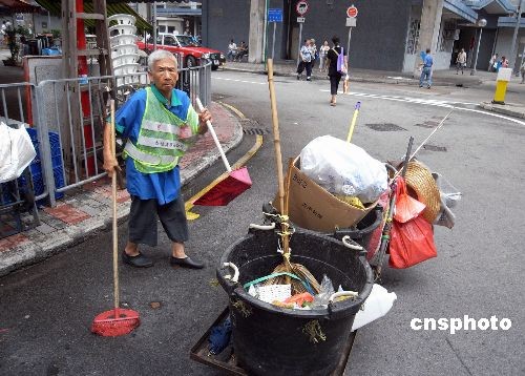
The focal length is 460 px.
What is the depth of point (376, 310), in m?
2.867
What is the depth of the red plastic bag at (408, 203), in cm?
359.6
